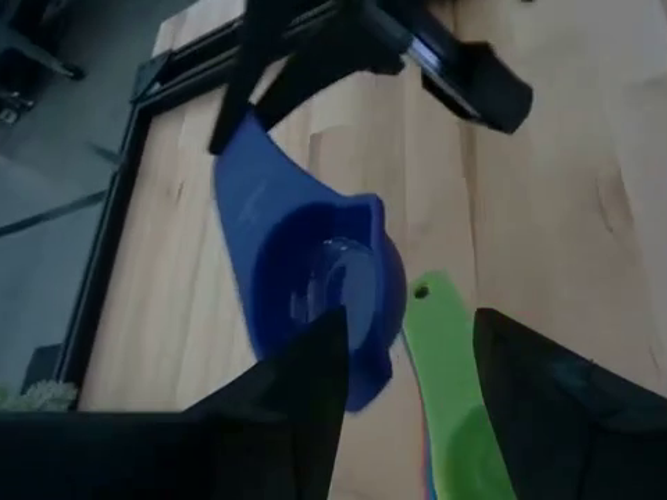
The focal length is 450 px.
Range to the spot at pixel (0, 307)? 2.41 m
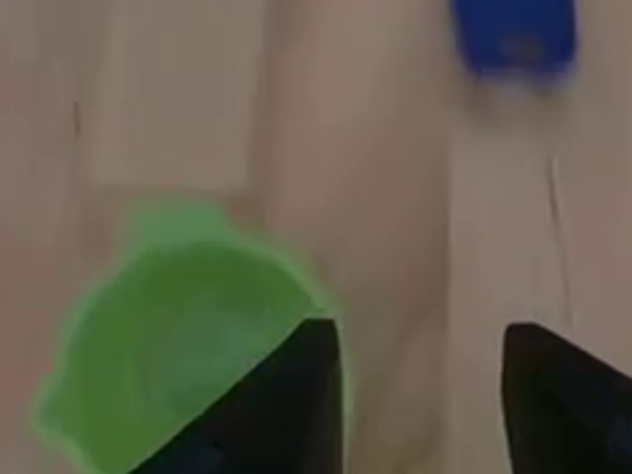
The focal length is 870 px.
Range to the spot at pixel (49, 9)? 0.23 m
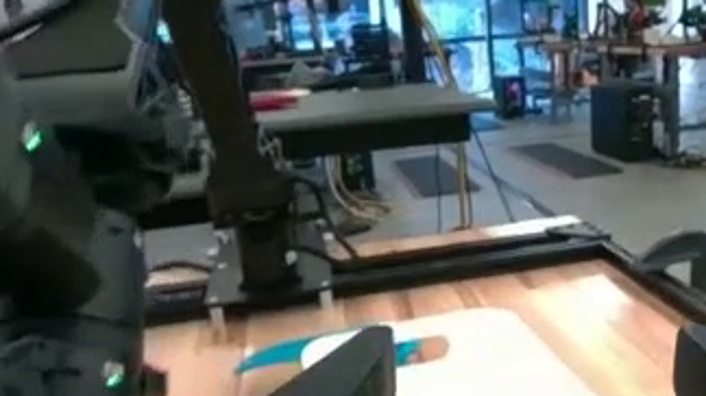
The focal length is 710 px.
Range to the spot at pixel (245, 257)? 0.76 m
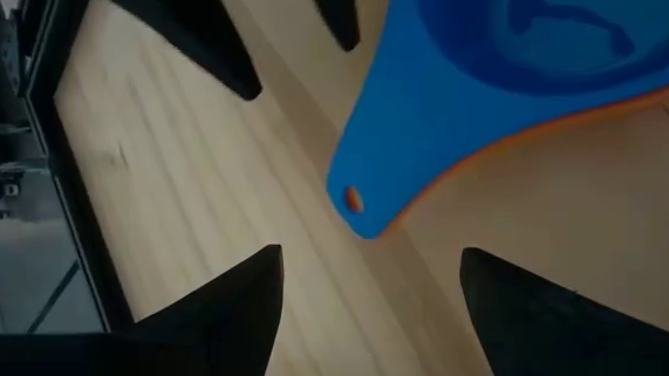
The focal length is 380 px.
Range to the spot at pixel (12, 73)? 0.39 m
